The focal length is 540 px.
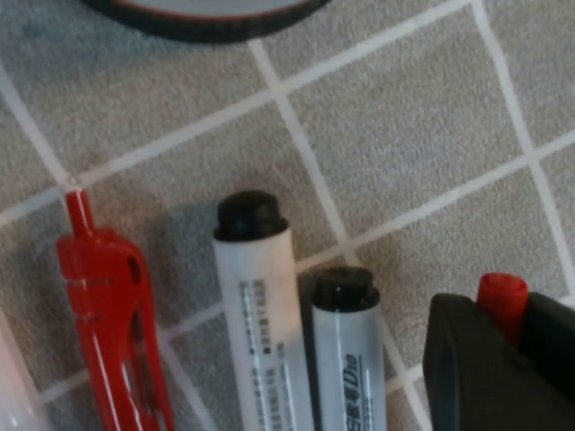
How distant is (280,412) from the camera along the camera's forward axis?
0.115m

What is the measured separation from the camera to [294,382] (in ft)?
0.378

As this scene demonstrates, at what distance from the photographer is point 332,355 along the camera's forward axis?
4.66 inches

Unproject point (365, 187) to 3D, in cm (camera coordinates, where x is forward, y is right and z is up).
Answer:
(12.1, 1.9, 0.8)

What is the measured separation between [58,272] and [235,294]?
3.8cm

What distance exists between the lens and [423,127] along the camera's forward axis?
120 mm

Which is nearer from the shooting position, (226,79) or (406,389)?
(226,79)

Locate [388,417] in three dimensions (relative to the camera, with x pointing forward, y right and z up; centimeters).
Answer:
(13.5, 2.6, -4.8)

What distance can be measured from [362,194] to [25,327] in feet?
0.254

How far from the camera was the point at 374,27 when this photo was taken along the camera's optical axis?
11.4cm

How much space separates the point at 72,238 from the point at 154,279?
19mm

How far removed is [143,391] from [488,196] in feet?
0.294

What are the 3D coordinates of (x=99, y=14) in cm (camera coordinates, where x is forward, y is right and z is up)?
(10.6, -3.5, 4.0)

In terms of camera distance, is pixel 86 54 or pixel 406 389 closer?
pixel 86 54

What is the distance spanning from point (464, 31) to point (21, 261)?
0.105 meters

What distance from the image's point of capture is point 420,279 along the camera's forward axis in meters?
0.128

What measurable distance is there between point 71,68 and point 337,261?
6.8 cm

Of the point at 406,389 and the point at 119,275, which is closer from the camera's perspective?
the point at 119,275

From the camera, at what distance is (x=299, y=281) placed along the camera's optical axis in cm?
12.4

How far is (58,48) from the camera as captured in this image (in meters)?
0.105

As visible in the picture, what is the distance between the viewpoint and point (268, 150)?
11.6 cm
